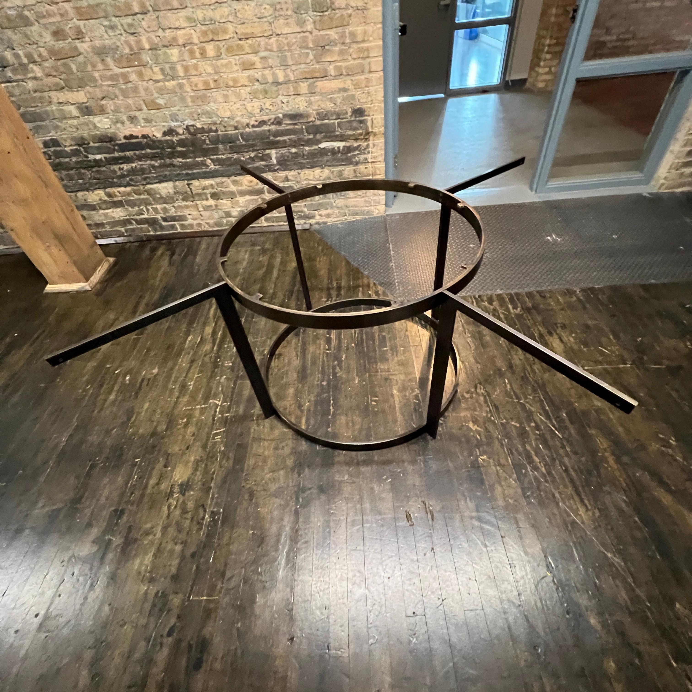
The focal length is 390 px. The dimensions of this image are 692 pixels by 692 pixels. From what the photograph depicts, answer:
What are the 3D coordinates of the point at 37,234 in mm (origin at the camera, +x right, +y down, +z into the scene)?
(-1800, -652, 2301)

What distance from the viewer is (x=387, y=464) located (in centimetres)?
154

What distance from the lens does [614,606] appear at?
1.18m

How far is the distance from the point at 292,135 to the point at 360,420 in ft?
6.07

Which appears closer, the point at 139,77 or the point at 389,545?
the point at 389,545

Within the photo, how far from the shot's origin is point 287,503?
57.8 inches

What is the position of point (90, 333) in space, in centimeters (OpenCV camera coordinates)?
(-145, -7, 225)

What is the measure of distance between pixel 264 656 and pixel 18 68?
3117 millimetres

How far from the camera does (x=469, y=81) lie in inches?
181

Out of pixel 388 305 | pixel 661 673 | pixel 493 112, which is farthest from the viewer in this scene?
pixel 493 112

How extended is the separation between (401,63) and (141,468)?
185 inches

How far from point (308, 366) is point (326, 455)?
492 millimetres

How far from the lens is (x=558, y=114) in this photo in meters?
2.47

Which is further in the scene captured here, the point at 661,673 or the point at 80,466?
the point at 80,466

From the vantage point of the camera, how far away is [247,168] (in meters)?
1.54

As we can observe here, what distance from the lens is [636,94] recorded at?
10.2 feet

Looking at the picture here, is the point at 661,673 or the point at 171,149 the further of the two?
the point at 171,149

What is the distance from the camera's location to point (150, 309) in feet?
7.82

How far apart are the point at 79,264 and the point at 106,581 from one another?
197 cm

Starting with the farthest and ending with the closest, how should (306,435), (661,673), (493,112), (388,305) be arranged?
(493,112) > (388,305) > (306,435) > (661,673)

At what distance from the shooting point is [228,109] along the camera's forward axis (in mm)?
2371

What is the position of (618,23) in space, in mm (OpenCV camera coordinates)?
(1746, -2062, 2523)

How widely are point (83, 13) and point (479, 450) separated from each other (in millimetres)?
2889
